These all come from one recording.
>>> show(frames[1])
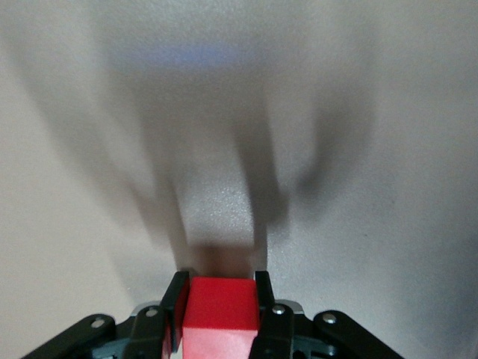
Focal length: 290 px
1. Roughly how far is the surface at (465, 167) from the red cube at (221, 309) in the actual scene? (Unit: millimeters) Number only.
135
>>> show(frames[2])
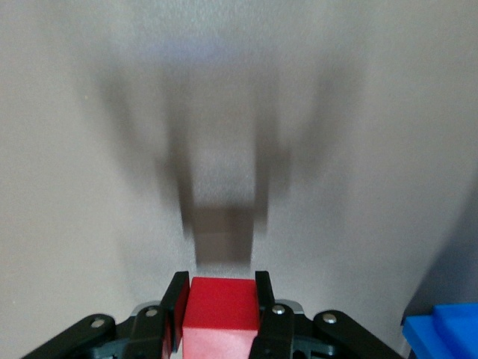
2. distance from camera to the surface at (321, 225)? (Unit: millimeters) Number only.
181
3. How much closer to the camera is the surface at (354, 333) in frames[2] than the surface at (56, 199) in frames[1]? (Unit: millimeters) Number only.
43
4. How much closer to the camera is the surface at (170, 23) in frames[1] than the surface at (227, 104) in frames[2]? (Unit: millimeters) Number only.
40
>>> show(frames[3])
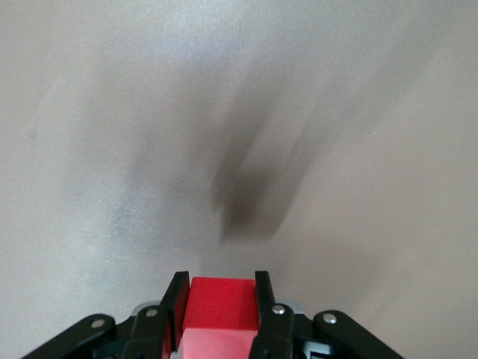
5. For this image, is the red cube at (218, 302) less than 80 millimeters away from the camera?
No.
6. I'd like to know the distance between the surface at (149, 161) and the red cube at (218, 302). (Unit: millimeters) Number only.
93
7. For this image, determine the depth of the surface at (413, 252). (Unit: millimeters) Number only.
231
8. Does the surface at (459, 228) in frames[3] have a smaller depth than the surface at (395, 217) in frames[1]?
No.
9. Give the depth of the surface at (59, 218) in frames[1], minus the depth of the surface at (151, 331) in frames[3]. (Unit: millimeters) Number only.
45
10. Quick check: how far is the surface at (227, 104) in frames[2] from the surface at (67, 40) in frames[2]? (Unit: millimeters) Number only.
79
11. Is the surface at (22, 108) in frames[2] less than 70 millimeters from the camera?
No.
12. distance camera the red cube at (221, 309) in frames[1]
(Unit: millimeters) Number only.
136
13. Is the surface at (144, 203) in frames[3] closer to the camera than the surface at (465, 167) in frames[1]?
No.
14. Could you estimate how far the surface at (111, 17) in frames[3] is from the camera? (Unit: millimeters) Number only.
148
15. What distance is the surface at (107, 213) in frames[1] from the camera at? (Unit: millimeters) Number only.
146
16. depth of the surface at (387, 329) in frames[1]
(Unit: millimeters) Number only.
191
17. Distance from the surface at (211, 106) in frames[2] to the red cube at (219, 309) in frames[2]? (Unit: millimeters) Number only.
99
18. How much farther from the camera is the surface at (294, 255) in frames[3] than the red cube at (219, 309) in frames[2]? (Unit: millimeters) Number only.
86
